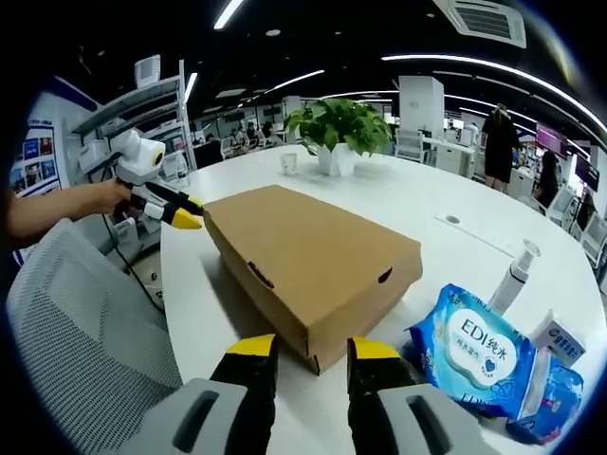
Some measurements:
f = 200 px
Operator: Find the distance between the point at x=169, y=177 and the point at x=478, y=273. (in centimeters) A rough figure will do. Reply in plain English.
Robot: roughly 244 centimeters
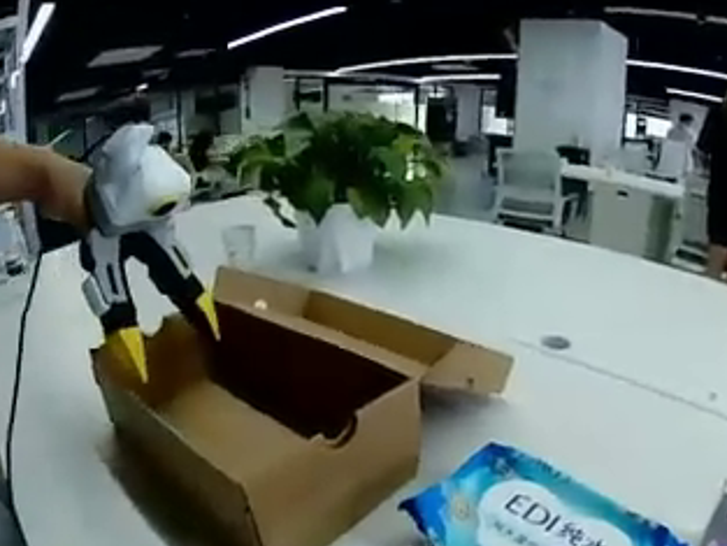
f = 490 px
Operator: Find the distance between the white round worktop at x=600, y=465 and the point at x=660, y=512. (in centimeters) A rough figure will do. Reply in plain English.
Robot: roughly 7 centimeters
